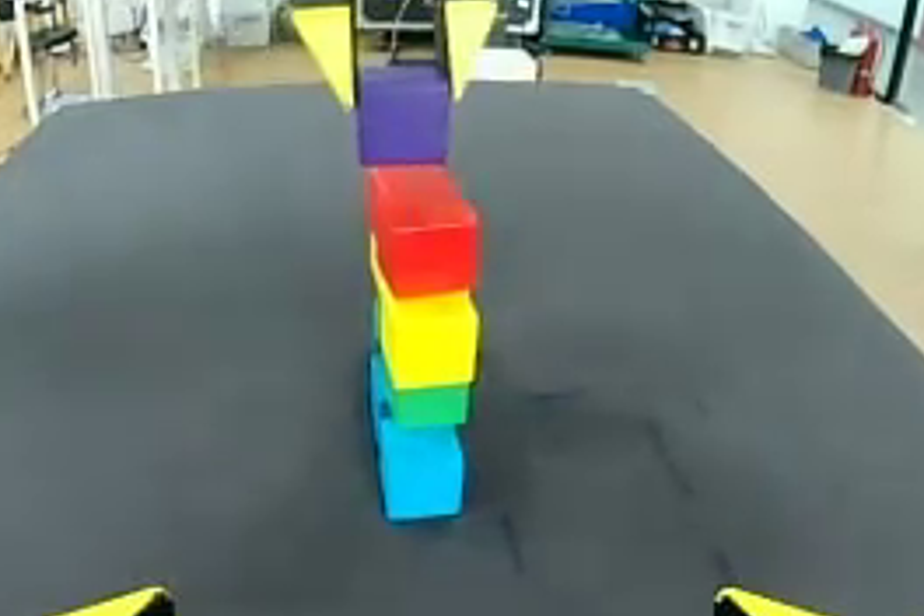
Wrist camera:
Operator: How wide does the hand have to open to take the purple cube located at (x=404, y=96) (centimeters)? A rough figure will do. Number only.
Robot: 3
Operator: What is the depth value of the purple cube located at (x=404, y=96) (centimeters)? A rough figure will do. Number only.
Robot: 24
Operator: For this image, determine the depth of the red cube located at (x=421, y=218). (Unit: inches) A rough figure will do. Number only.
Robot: 10
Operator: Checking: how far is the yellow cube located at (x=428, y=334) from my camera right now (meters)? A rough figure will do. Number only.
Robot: 0.26
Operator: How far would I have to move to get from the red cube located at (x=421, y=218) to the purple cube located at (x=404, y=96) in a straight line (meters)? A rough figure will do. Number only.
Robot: 0.04
